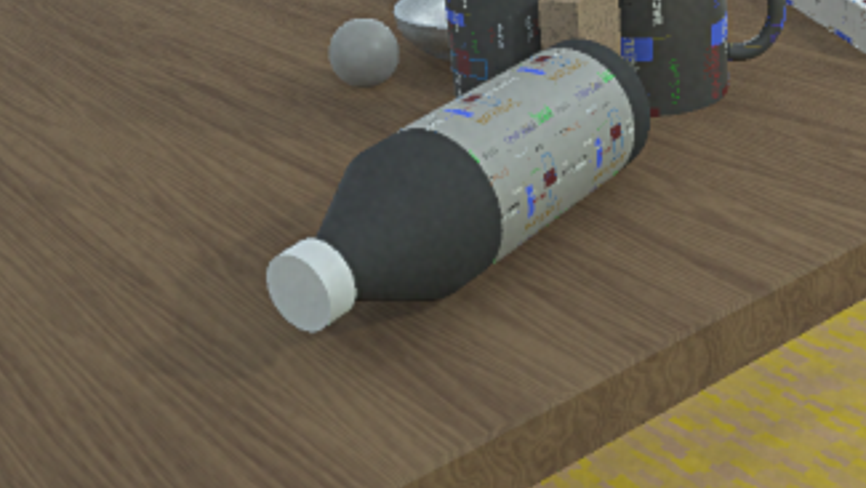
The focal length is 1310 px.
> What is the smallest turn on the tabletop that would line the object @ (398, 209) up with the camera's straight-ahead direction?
approximately 41°
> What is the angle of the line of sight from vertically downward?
approximately 64°
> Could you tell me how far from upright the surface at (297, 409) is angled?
approximately 90°
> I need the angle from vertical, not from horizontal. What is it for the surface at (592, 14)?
approximately 0°
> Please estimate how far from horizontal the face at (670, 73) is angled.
approximately 90°
